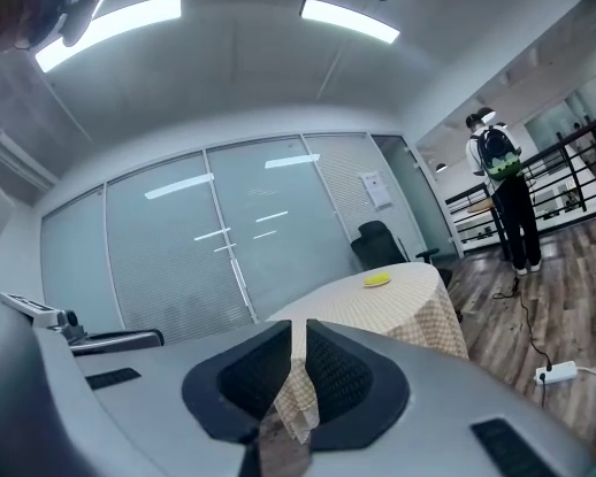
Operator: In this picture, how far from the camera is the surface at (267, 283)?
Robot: 1.39 metres
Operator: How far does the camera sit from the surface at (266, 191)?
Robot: 1.58 metres
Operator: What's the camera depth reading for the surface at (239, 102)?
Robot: 1.74 metres
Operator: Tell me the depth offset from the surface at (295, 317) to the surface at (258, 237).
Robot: 0.58 metres
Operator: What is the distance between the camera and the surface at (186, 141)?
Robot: 1.47 metres
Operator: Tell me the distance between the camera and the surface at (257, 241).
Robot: 1.45 metres
